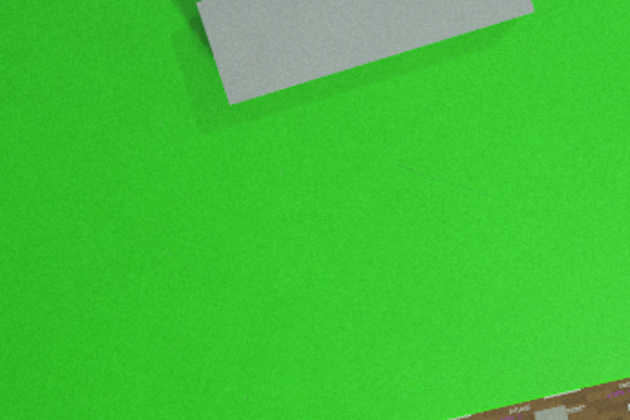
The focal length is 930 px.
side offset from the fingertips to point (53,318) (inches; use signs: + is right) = -5.6
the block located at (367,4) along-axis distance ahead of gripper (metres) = 0.257
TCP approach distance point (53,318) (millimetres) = 279
